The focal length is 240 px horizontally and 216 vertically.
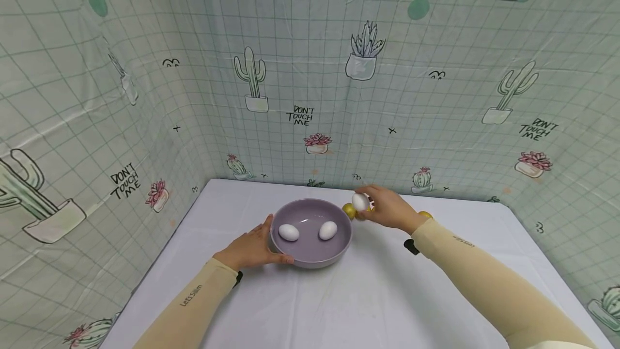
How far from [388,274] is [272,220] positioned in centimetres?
32.0

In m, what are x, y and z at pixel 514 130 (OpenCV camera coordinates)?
(0.548, -0.132, 0.623)

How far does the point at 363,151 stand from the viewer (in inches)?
28.24

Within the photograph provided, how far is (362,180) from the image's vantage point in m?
0.80

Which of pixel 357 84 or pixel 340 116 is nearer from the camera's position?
pixel 357 84

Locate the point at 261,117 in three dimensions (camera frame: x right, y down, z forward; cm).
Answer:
(-12.0, -17.2, 62.9)

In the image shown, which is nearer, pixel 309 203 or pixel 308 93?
pixel 308 93

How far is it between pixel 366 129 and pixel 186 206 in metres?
0.56

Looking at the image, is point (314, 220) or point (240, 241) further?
point (314, 220)

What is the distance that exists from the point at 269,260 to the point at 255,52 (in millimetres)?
495

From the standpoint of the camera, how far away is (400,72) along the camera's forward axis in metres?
0.54

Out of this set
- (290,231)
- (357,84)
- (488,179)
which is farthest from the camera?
(488,179)

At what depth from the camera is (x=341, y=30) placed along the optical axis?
478 mm

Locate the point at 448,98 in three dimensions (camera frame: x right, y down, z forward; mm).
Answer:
(345, -208, 574)

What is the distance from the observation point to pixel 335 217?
634 mm

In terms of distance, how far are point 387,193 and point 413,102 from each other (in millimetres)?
272

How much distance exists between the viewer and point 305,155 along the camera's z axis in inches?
28.66

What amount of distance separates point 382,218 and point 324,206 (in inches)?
7.04

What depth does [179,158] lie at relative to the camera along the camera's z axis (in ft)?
2.10

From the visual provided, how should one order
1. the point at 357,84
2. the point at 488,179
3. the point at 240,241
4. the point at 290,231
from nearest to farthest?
the point at 240,241, the point at 357,84, the point at 290,231, the point at 488,179

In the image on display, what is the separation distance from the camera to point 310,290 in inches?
21.31

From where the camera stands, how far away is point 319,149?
71.2 cm

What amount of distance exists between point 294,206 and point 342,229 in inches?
5.58
